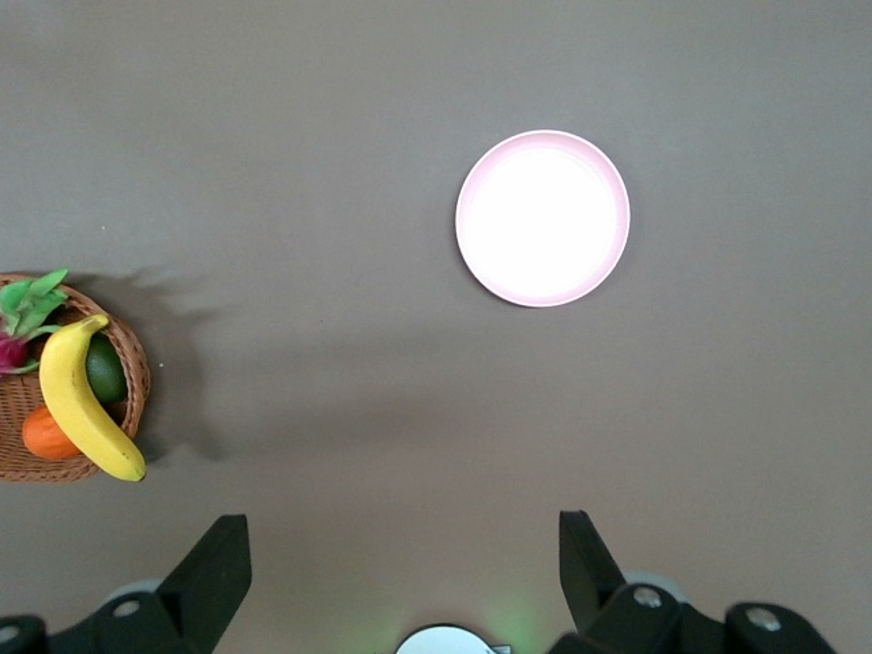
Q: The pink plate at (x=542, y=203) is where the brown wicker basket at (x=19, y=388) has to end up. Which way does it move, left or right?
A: right
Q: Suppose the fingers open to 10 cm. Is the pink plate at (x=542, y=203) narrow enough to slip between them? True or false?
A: false
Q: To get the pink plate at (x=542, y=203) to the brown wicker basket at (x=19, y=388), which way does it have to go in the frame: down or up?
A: down
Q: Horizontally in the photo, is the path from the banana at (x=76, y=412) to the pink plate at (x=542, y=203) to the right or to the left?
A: right
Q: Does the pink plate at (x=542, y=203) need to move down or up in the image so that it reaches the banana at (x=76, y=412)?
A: down
